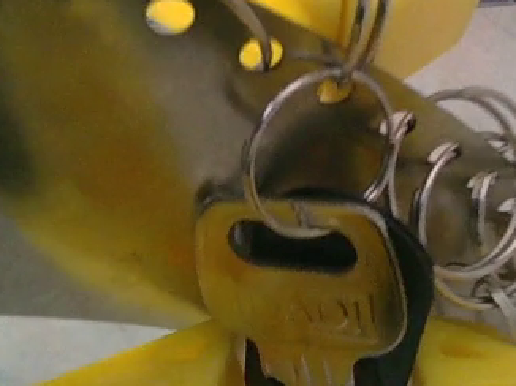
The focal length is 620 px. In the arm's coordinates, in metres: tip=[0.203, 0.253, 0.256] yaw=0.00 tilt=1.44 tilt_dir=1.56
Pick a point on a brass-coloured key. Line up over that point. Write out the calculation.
Brass-coloured key: at (317, 312)
Where the gripper would land: (322, 350)
Error right in the image ≈ -0.003 m
Error up in the image ≈ -0.010 m (measured in the arm's xy plane; from this camera angle, the point appears above the landing spot)
Image right, in the arm's axes = (cos(yaw), sin(yaw)) = (cos(0.00), sin(0.00)) = (1.000, 0.000)
Image up, in the arm's axes = (-sin(yaw), cos(yaw)) = (0.000, 1.000)
Move = error right · image right + error up · image up = -0.003 · (1.000, 0.000) + (-0.010) · (0.000, 1.000) = (-0.003, -0.010) m
New position = tip + move = (0.203, 0.253) + (-0.003, -0.010) = (0.200, 0.243) m
Length of the move = √((-0.003)² + (-0.010)²) = 0.010 m
Already lined up (within 0.02 m)? 0.010 < 0.02, so yes
